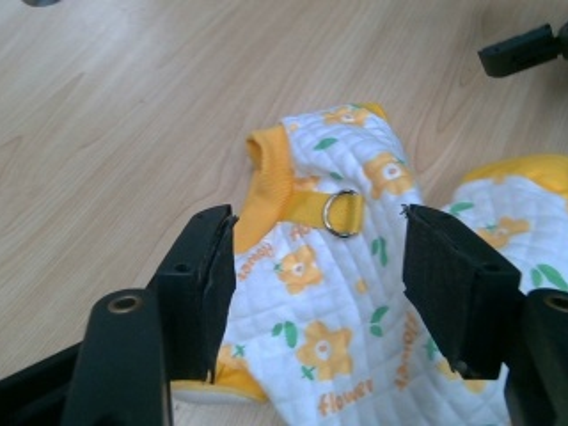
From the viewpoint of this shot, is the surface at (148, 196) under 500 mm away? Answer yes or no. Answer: Yes.
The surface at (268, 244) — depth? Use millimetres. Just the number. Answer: 235
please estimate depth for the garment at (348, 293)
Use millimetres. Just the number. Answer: 211
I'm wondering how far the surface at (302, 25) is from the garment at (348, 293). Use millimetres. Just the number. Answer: 236
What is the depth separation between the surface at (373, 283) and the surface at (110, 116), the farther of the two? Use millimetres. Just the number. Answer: 86
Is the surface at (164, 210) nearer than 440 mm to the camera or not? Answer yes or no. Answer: Yes.
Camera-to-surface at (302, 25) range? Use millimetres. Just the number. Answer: 328
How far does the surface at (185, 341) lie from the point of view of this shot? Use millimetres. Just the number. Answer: 73
